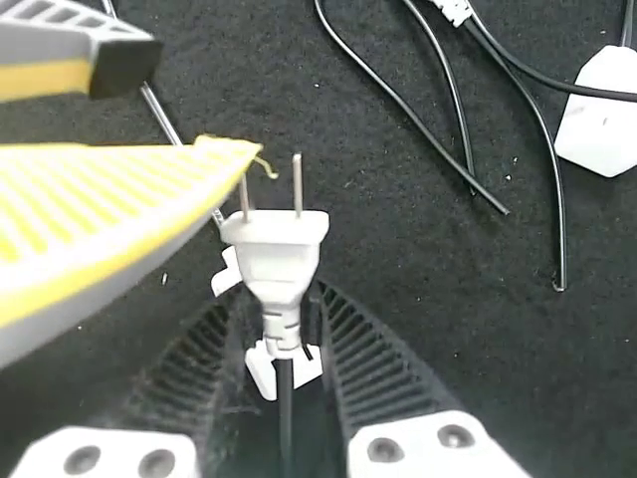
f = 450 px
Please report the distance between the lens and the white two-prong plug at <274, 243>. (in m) 0.115 m
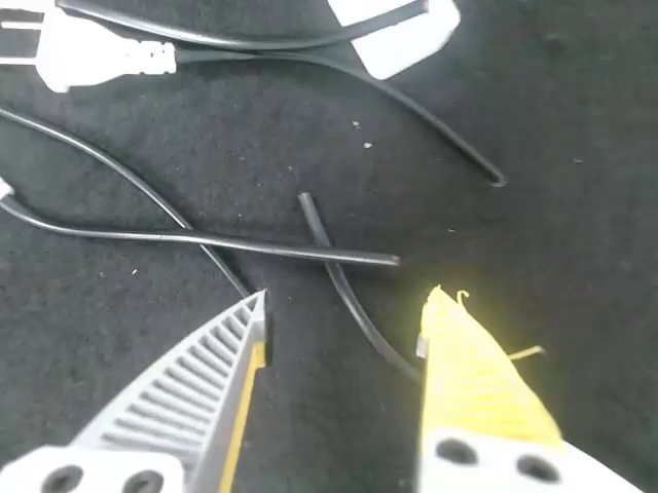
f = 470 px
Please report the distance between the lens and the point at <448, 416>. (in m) 0.085 m
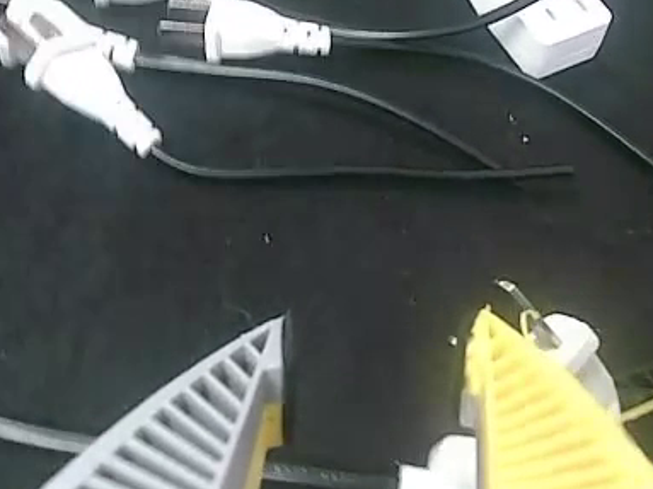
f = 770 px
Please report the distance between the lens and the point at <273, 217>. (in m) 0.230 m
